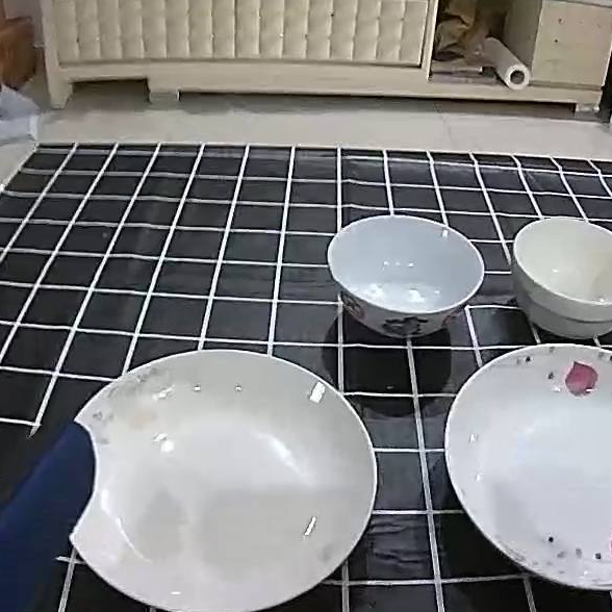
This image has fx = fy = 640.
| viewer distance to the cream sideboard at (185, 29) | 66 inches |
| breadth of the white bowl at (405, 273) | 4 inches |
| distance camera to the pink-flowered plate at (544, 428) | 15 inches |
